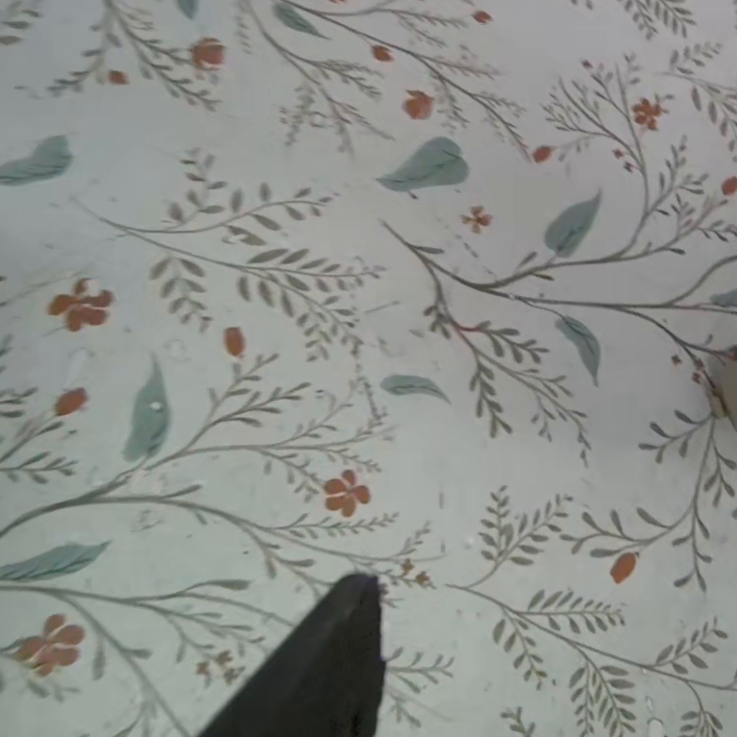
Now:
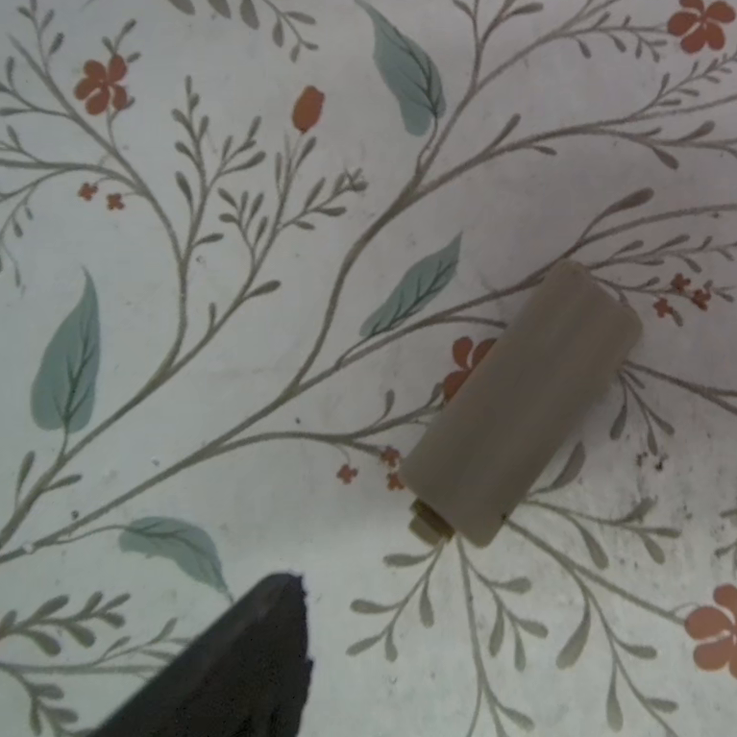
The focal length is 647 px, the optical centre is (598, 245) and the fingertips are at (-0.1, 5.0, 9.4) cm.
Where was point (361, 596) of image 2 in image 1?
[657, 422]
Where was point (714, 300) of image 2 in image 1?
out of view
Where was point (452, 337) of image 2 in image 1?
out of view
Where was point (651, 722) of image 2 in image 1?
out of view
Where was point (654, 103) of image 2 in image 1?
out of view
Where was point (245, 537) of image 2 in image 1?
[616, 359]
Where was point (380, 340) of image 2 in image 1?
[717, 309]
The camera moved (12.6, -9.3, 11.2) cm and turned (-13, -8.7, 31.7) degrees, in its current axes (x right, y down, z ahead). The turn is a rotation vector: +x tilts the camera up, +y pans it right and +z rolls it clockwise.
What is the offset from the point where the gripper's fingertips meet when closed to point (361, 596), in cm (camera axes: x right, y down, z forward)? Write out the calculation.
Same point in image 1: (657, 422)
Lens distortion: small
With the camera's turn undone = (657, 422) rotated by (13, 8.7, -31.7) degrees = (797, 197)
Shift in x = 797 - 361 = 436 px
Pixels from centre = 797 - 598 = 199 px
Depth = (focal length × move right - pixels from centre × move ahead) / shift = (647 × 12.6 - 199 × 11.2) / 436 = (8152.2 - 2228.8) / 436 = 5923.4 / 436 = 13.6 cm
Right of the camera ≈ -5.0 cm
Down from the camera ≈ 6.9 cm
Offset = (right, down, depth) - fingertips = (-5.0, 6.9, 13.6) - (-0.1, 5.0, 9.4) = (-4.9, 1.9, 4.2) cm
Between the fingers? no
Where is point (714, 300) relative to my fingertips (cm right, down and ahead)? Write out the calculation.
Same point in image 1: out of view, so can't triangulate
Estimated depth ≈ 14.5 cm
Right of the camera = (x - centre x) × depth / focal length = (714 - 598) × 14.5 / 647 = 2.6 cm
Down from the camera = (y - centre y) × depth / focal length = (300 - 245) × 14.5 / 647 = 1.2 cm
Offset = (right, down, depth) - fingertips = (2.6, 1.2, 14.5) - (-0.1, 5.0, 9.4) = (2.7, -3.8, 5.1) cm
Between the fingers? no
